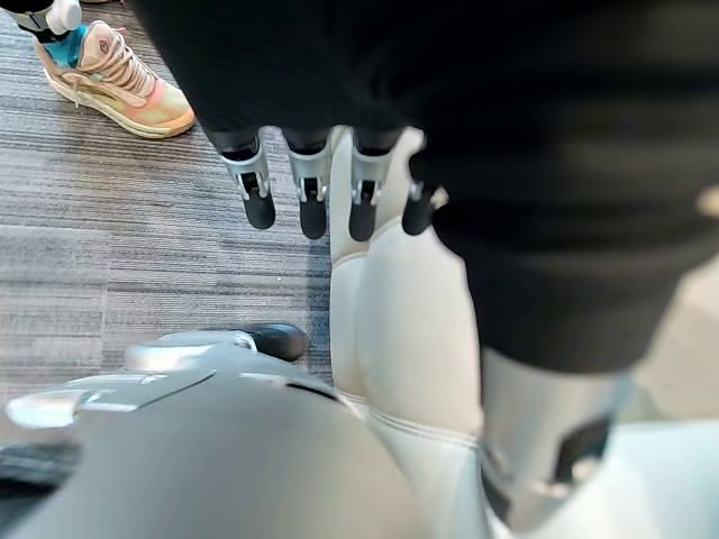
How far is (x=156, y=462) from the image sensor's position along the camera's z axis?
0.509ft

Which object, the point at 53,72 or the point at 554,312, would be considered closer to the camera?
the point at 554,312

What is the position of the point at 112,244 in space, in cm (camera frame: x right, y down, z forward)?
(-40.1, -7.2, 55.7)

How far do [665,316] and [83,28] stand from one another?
723 millimetres

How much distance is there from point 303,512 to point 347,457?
37 mm

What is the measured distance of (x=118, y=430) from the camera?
172 mm

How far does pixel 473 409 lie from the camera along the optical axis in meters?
0.257

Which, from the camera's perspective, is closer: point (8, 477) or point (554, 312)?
point (554, 312)

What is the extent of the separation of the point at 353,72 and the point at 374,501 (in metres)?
0.175

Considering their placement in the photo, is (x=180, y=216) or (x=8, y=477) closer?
(x=8, y=477)

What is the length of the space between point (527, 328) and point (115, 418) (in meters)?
0.203

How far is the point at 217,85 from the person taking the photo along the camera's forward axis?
7.5 cm

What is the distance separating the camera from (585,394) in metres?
0.073

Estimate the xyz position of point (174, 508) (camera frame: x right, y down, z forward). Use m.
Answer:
(-0.075, 0.085, 0.138)

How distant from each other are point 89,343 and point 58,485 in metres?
0.492

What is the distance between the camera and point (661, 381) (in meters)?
0.234

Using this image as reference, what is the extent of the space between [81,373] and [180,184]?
0.327m

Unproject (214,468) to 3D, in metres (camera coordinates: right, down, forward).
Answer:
(-0.067, 0.079, 0.155)

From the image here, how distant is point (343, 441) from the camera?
187mm

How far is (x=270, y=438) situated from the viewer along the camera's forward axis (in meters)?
0.173

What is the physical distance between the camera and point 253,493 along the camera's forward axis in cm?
14.9

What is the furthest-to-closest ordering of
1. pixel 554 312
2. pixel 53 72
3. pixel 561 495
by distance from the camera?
pixel 53 72 → pixel 561 495 → pixel 554 312

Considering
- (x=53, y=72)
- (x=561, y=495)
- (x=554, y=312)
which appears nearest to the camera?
(x=554, y=312)
